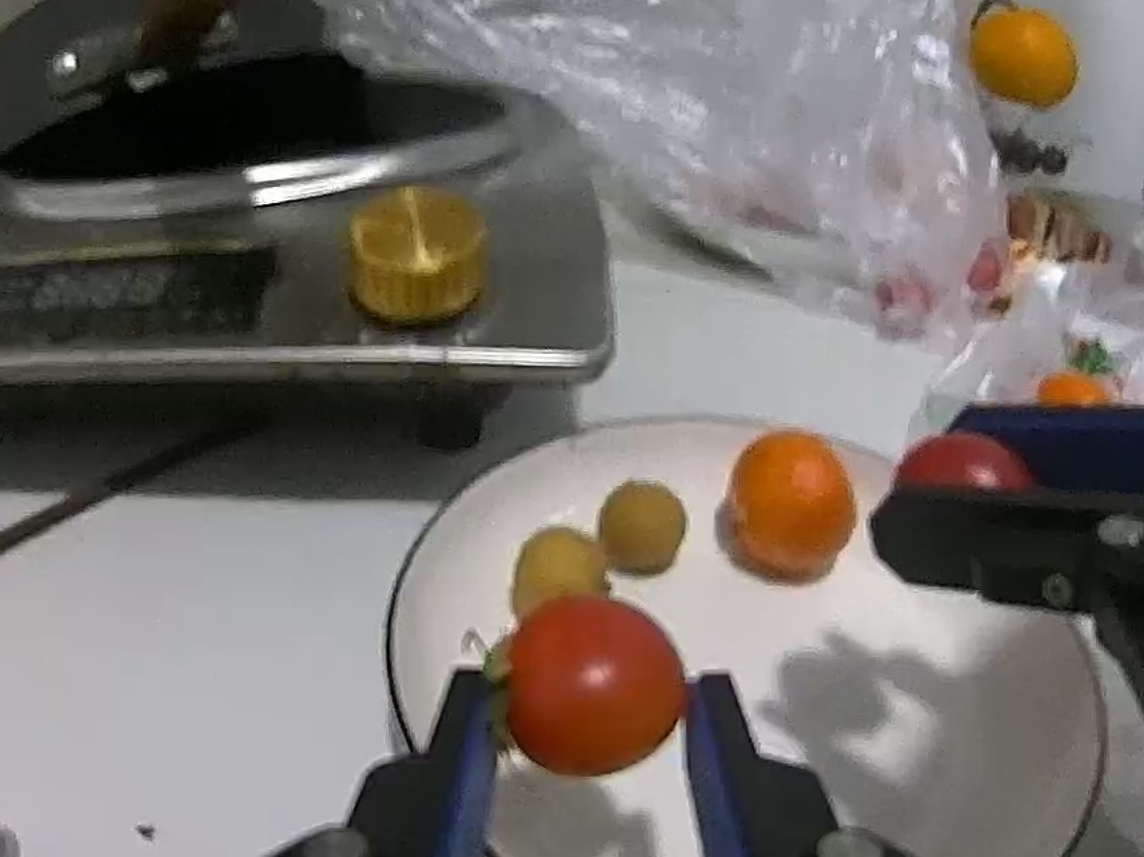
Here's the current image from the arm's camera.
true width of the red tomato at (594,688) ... 1.0 in.
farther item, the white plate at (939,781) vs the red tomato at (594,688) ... The white plate.
